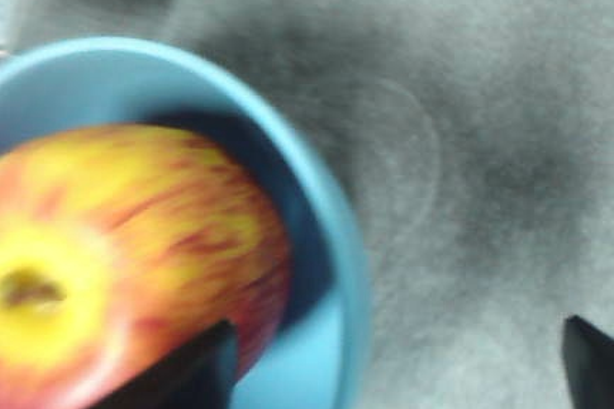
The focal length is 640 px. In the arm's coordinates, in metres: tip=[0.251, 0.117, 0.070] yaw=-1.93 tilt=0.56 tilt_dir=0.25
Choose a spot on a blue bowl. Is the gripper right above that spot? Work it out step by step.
Blue bowl: at (292, 404)
Spot straight below the gripper: (461, 312)
Gap right in the image ≈ -0.038 m
Gap up in the image ≈ -0.023 m
Image right, in the arm's axes = (cos(yaw), sin(yaw)) = (cos(-1.93), sin(-1.93)) = (-0.352, -0.936)
Image up, in the arm's axes = (-sin(yaw), cos(yaw)) = (0.936, -0.352)
Move = gap right * image right + gap up * image up = -0.038 * (-0.352, -0.936) + (-0.023) * (0.936, -0.352) = (-0.008, 0.044) m
New position = tip + move = (0.251, 0.117) + (-0.008, 0.044) = (0.243, 0.161) m
Length of the move = sqrt((-0.008)^2 + 0.044^2) = 0.045 m
Lined up (within 0.02 m)? 0.045 >= 0.02, so no
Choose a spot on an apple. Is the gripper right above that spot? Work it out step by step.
Apple: at (99, 242)
Spot straight below the gripper: (461, 312)
Gap right in the image ≈ -0.054 m
Gap up in the image ≈ 0.017 m
Image right, in the arm's axes = (cos(yaw), sin(yaw)) = (cos(-1.93), sin(-1.93)) = (-0.352, -0.936)
Image up, in the arm's axes = (-sin(yaw), cos(yaw)) = (0.936, -0.352)
Move = gap right * image right + gap up * image up = -0.054 * (-0.352, -0.936) + 0.017 * (0.936, -0.352) = (0.035, 0.045) m
New position = tip + move = (0.251, 0.117) + (0.035, 0.045) = (0.286, 0.162) m
Length of the move = sqrt(0.035^2 + 0.045^2) = 0.057 m
Lined up (within 0.02 m)? 0.057 >= 0.02, so no
